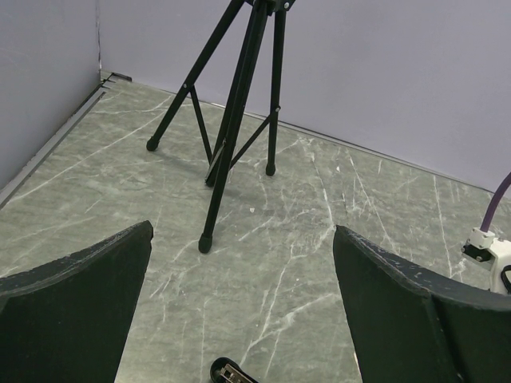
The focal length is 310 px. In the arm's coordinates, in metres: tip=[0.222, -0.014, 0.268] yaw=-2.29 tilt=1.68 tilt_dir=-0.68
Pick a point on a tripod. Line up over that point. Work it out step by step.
Tripod: pixel (245, 64)
Spot straight below the gripper: (172, 380)
Error right in the image ≈ -0.002 m
Error up in the image ≈ 0.252 m
Image right, in the arm's axes = (cos(yaw), sin(yaw)) = (cos(-2.29), sin(-2.29)) = (-0.659, -0.752)
Image up, in the arm's axes = (-sin(yaw), cos(yaw)) = (0.752, -0.659)
Move = error right * image right + error up * image up = -0.002 * (-0.659, -0.752) + 0.252 * (0.752, -0.659) = (0.191, -0.165) m
Target = tip + move = (0.222, -0.014) + (0.191, -0.165) = (0.413, -0.179) m
Distance to move = sqrt(0.191^2 + (-0.165)^2) = 0.252 m
Lined up already (within 0.02 m)? 0.252 >= 0.02, so no
